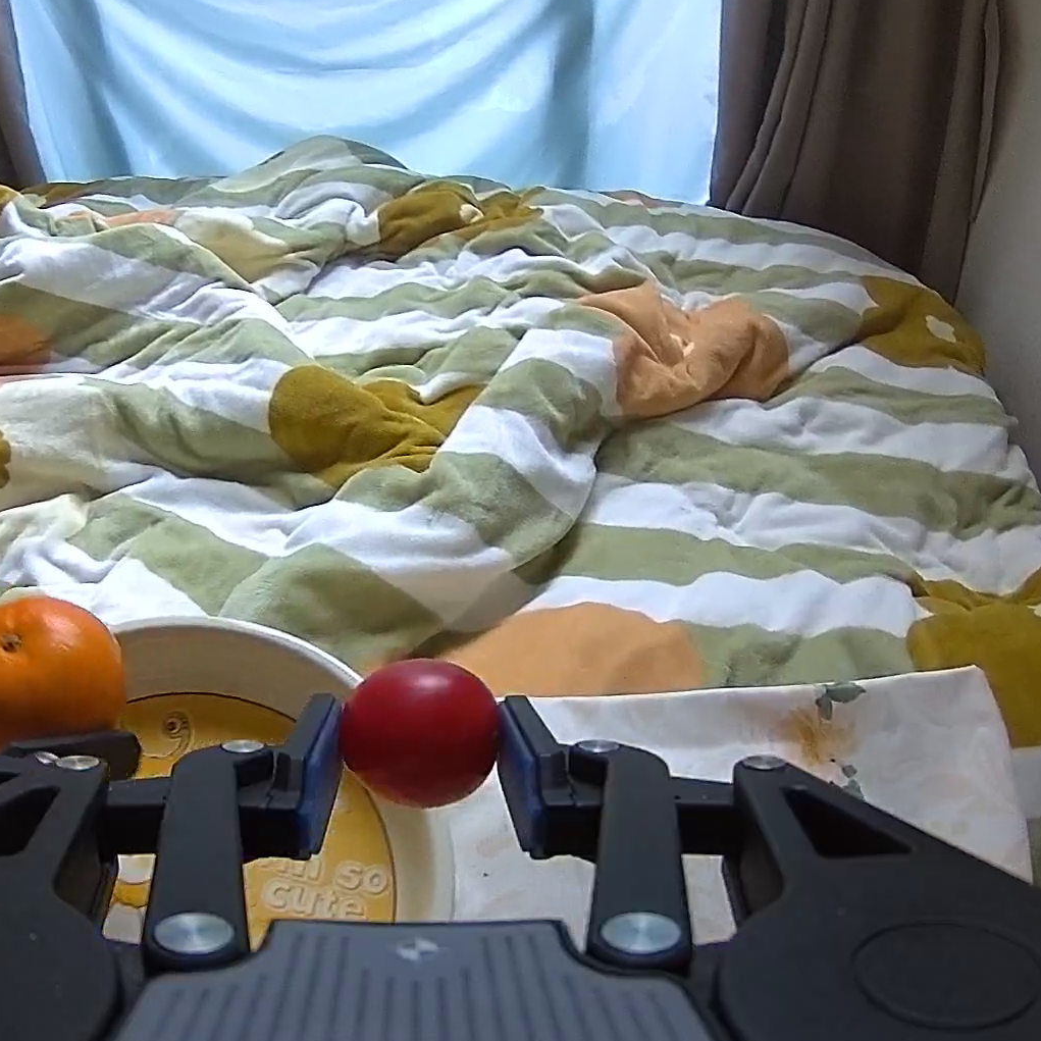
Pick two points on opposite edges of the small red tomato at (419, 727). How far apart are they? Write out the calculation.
Physical size ≈ 2.7 cm
Edges: (419, 659), (419, 807)
Size in pixels = 807 − 659 = 148 px
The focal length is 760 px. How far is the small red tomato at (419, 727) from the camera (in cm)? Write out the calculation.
Depth = focal length × physical size ÷ size in pixels = 760 × 2.7 ÷ 148 = 13.9 cm
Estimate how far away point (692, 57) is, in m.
1.043
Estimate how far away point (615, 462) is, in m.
0.651
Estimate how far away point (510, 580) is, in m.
0.531
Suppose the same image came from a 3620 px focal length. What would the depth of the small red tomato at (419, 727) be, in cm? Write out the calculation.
Depth = focal length × physical size ÷ size in pixels = 3620 × 2.7 ÷ 148 = 66.0 cm
